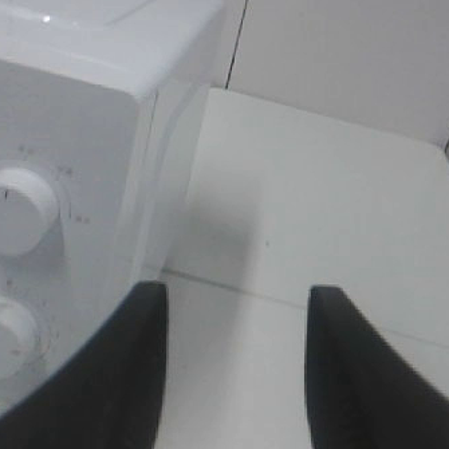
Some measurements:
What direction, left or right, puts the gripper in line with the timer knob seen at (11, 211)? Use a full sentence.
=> The side of the gripper that the timer knob seen at (11, 211) is on is the left.
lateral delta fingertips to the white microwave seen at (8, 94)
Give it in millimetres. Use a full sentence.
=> The arm's lateral step to align the jaws with the white microwave seen at (8, 94) is 96 millimetres left.
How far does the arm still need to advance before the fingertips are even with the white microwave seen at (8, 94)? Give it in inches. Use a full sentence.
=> Only counting the approach direction, the white microwave seen at (8, 94) is forward of the fingertip plane by 7.0 inches.
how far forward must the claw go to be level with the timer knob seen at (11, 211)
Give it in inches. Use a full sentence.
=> Looking down the gripper's axis, the fingertips are behind the timer knob seen at (11, 211) by 6.7 inches.
